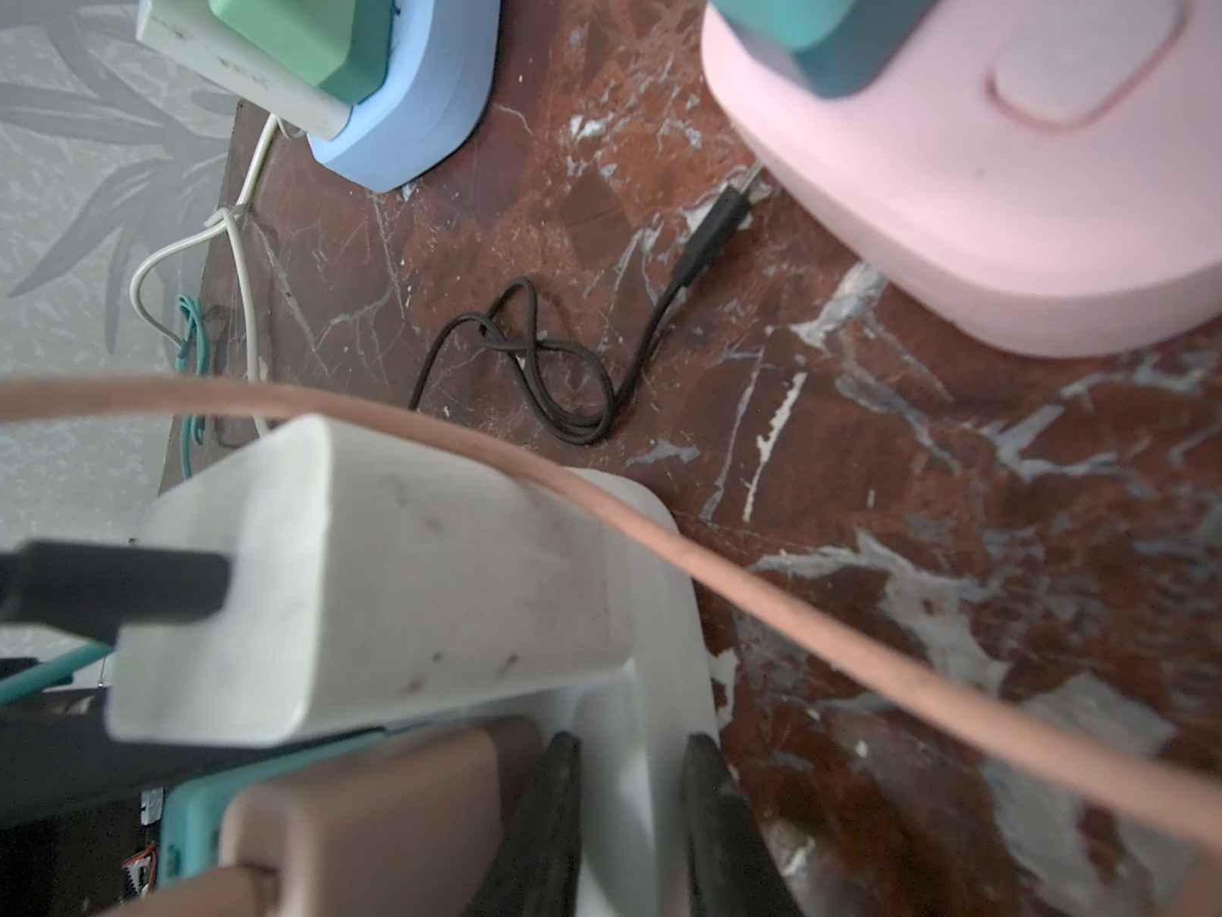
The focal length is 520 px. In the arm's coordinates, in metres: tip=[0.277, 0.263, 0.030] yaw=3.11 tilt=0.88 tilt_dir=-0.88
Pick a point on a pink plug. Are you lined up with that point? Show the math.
Pink plug: pixel (357, 819)
Spot straight below the gripper: (621, 756)
Error right in the picture ≈ -0.017 m
Error up in the picture ≈ -0.001 m
Picture right, in the arm's axes = (cos(yaw), sin(yaw)) = (cos(3.11), sin(3.11)) = (-1.000, 0.032)
Picture up, in the arm's axes = (-sin(yaw), cos(yaw)) = (-0.032, -1.000)
Move = error right * picture right + error up * picture up = -0.017 * (-1.000, 0.032) + (-0.001) * (-0.032, -1.000) = (0.017, 0.000) m
Target = tip + move = (0.277, 0.263) + (0.017, 0.000) = (0.294, 0.263) m
Distance to move = sqrt(0.017^2 + 0.000^2) = 0.017 m
Lined up (within 0.02 m)? 0.017 < 0.02, so yes
